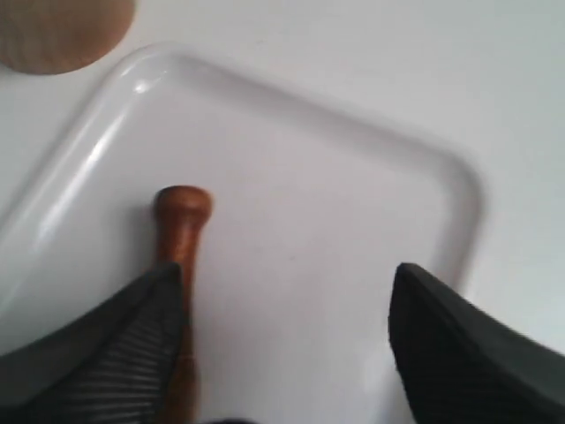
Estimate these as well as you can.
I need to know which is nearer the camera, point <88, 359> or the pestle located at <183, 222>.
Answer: point <88, 359>
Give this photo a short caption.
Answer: Gripper reaching over a pale tray
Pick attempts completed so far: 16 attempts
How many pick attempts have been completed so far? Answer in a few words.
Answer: 16 attempts
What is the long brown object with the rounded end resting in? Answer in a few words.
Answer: A pale, shallow tray
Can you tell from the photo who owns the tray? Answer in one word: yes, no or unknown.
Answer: Unknown
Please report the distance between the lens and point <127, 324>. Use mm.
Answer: 82 millimeters
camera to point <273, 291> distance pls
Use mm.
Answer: 196 millimeters
